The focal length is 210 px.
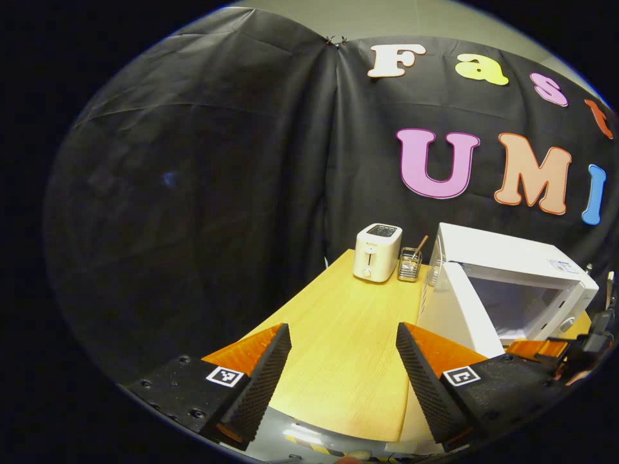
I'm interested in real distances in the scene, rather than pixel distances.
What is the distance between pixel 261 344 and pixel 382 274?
0.531m

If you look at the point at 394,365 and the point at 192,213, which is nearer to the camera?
the point at 394,365

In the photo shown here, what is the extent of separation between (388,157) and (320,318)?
686 millimetres

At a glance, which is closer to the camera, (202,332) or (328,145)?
(202,332)

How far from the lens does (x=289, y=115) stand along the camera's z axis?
0.622 m

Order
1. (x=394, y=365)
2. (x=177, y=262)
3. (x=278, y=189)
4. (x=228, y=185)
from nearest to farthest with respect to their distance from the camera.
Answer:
(x=394, y=365) < (x=177, y=262) < (x=228, y=185) < (x=278, y=189)

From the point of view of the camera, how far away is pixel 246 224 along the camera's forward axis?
0.594m

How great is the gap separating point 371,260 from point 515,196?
593 millimetres

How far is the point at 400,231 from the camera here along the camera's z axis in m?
0.658

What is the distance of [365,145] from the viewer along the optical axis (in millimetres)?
743

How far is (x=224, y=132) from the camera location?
1.535 feet

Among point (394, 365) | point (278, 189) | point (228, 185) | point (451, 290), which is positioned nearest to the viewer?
point (451, 290)

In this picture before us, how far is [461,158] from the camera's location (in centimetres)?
53.6

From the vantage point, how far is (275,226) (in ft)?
2.275

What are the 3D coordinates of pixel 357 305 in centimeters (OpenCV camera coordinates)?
(11.8, 21.7, 48.9)

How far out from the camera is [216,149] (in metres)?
0.467

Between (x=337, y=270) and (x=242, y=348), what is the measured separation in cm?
58.2

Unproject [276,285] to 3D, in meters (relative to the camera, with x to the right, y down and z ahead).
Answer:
(-0.126, 0.225, 0.739)

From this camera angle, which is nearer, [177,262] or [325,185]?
[177,262]

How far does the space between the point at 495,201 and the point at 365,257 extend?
53.6 cm

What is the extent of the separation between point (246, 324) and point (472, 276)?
0.676 meters

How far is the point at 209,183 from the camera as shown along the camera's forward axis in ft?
1.562

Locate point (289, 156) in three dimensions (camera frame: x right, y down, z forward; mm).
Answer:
(-80, -303, 685)
